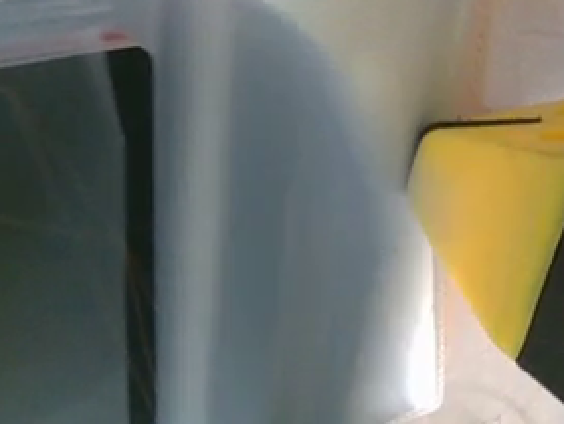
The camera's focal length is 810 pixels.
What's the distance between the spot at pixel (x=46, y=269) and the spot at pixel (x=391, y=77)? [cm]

6.6 cm

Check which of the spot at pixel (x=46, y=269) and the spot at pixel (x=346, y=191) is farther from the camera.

the spot at pixel (x=346, y=191)

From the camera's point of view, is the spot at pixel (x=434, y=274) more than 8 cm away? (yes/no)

yes

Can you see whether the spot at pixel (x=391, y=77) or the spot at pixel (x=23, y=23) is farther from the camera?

the spot at pixel (x=391, y=77)

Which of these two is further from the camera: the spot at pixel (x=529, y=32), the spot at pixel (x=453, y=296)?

the spot at pixel (x=453, y=296)

